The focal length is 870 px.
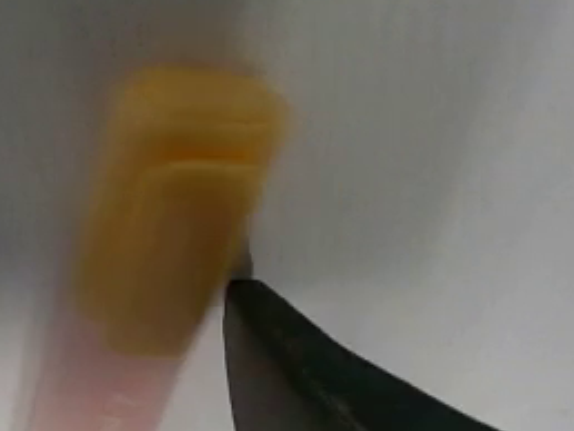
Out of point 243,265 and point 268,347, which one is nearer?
point 268,347

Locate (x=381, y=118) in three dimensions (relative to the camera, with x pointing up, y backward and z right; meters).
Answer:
(0.014, -0.127, 0.013)

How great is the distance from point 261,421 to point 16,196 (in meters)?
0.048

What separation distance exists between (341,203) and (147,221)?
0.100ft

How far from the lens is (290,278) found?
15.0cm

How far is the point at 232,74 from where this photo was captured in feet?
0.381

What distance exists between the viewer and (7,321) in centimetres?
14.6

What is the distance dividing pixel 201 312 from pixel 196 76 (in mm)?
48

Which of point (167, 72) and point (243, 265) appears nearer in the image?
point (167, 72)

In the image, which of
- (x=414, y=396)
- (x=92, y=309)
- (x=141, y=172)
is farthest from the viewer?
(x=92, y=309)

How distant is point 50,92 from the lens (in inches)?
4.44

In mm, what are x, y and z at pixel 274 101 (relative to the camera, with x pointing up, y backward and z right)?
(16, -120, -2)

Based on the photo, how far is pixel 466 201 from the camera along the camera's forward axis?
14.2 centimetres

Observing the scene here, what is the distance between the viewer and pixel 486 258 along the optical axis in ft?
0.504

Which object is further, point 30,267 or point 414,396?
point 30,267

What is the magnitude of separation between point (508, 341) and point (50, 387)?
86 millimetres

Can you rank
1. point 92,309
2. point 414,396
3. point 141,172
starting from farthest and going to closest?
1. point 92,309
2. point 141,172
3. point 414,396

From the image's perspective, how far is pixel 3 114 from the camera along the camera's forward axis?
114 millimetres

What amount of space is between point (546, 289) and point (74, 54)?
0.095 m

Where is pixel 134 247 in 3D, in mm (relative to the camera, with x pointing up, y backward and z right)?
(-5, -132, -23)

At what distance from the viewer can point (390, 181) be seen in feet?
0.447

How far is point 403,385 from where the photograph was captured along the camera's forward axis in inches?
3.98

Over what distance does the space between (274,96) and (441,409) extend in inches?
1.86
